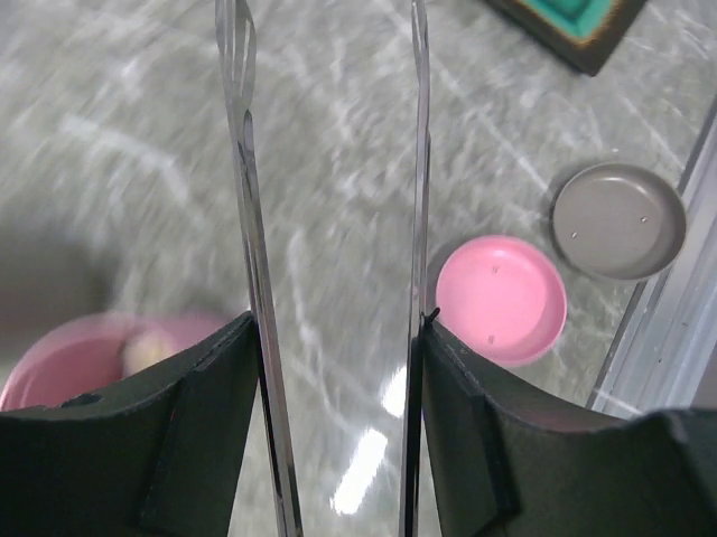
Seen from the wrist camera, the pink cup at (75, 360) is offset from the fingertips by 5.9 inches left.
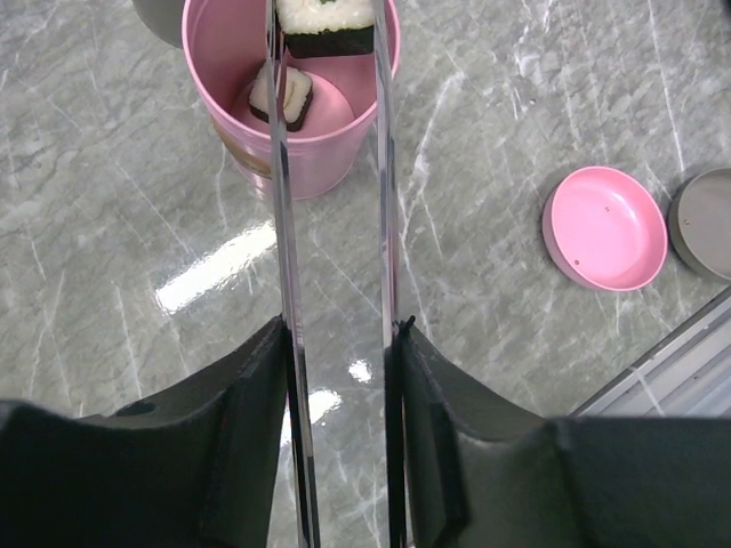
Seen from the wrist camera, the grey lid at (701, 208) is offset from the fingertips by 12.8 inches right.
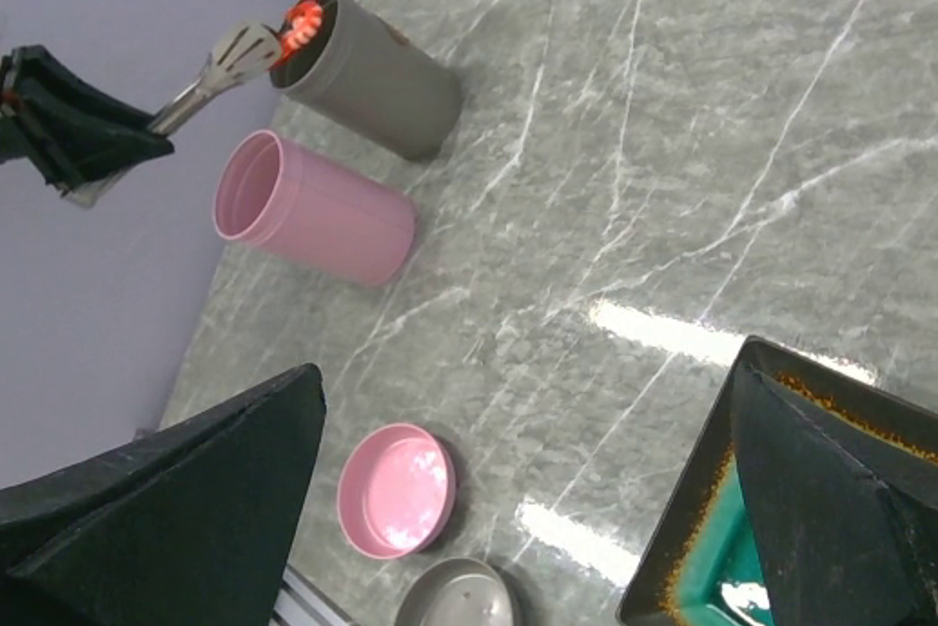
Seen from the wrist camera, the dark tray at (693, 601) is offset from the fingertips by 3.8 inches right.
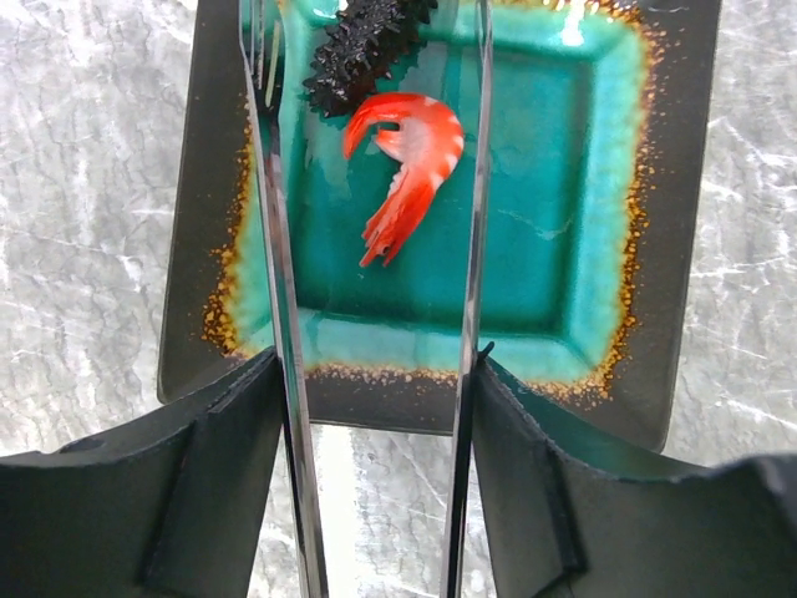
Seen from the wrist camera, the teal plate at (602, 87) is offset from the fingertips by 3.6 inches right.
